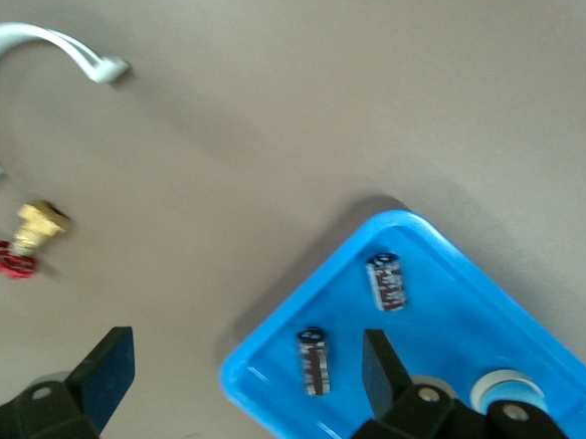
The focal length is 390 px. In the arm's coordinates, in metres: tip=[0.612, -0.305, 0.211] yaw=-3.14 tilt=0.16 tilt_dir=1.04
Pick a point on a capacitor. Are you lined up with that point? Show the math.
Capacitor: pixel (384, 268)
Where the gripper would land: (279, 217)
Gap right in the picture ~ 0.094 m
Gap up in the picture ~ -0.037 m
Picture right, in the arm's axes = (cos(yaw), sin(yaw)) = (cos(-3.14), sin(-3.14)) = (-1.000, -0.002)
Picture up, in the arm's axes = (-sin(yaw), cos(yaw)) = (0.002, -1.000)
Move = gap right * picture right + gap up * picture up = 0.094 * (-1.000, -0.002) + (-0.037) * (0.002, -1.000) = (-0.094, 0.037) m
New position = tip + move = (0.612, -0.305) + (-0.094, 0.037) = (0.518, -0.268) m
Length of the move = sqrt((-0.094)**2 + 0.037**2) = 0.101 m
Lined up (within 0.02 m)? 0.101 >= 0.02, so no
